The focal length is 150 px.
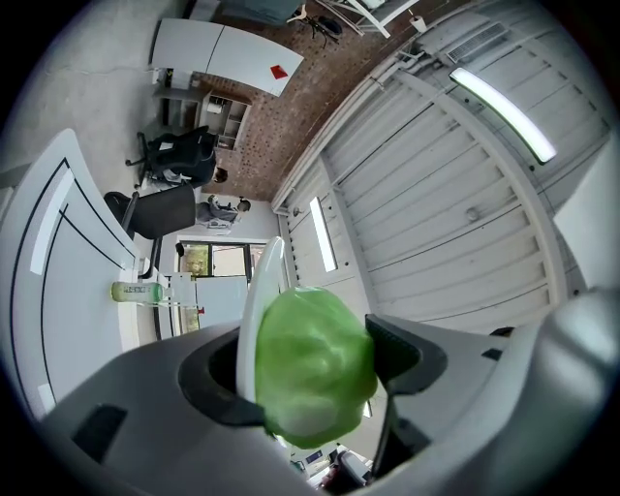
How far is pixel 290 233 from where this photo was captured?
3433mm

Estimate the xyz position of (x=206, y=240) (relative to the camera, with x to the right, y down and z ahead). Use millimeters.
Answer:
(-2091, -109, 2541)

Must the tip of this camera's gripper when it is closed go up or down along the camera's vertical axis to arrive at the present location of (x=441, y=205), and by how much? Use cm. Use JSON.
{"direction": "up", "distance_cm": 44.2}

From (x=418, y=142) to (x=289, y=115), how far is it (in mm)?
1830

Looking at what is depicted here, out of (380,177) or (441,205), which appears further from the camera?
(380,177)

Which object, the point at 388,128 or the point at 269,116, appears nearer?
the point at 388,128

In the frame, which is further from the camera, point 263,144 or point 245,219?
point 245,219

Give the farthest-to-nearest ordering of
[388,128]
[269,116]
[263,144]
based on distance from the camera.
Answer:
[263,144], [269,116], [388,128]

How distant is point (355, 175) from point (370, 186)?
345mm

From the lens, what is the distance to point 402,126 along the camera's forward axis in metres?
1.313

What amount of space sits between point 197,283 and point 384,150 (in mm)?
3229

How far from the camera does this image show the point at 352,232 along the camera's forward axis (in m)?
1.862

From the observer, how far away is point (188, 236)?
2246 mm

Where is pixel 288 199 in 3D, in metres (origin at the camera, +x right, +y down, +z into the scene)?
(-0.589, -1.201, 3.568)

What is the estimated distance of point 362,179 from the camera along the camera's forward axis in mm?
1843

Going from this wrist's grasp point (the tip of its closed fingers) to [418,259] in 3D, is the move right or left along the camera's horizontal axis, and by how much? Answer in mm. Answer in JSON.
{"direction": "right", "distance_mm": 1082}

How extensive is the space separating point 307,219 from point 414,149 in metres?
2.113

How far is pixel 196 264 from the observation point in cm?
239.7

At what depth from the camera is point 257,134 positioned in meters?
1.923

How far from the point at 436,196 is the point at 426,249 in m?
0.542

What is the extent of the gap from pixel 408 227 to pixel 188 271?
11.660 feet

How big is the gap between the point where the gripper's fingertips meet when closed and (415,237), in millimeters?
1618

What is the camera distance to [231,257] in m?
2.870

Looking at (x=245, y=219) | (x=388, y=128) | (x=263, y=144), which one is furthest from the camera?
(x=245, y=219)

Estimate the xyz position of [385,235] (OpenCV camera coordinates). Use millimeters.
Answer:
(866, -121, 1597)

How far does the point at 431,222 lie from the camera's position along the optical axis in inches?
46.46

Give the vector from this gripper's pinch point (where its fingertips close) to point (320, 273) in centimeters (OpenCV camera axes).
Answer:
(14.7, 43.2, 240.8)
